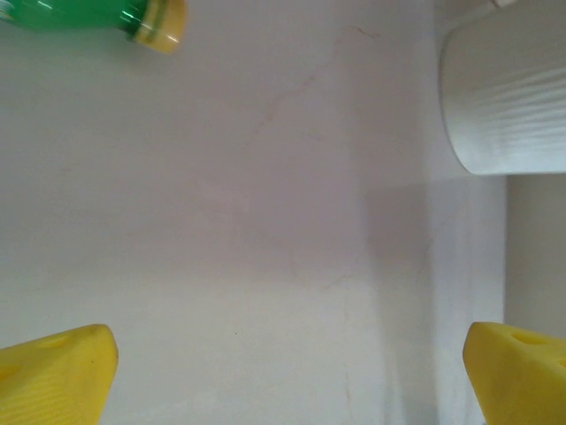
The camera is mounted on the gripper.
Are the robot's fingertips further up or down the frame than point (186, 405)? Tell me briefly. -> In the frame, the robot's fingertips appear further up.
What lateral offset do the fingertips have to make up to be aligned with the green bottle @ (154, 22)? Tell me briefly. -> Maybe 2.5 inches to the left.
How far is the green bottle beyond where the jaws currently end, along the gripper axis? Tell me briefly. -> Around 4.7 inches forward.
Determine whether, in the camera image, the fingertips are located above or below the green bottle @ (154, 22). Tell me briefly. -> The fingertips appear below the green bottle @ (154, 22) in the camera image.
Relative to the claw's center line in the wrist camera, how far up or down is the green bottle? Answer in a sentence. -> Moving 3.2 inches up aligns it.
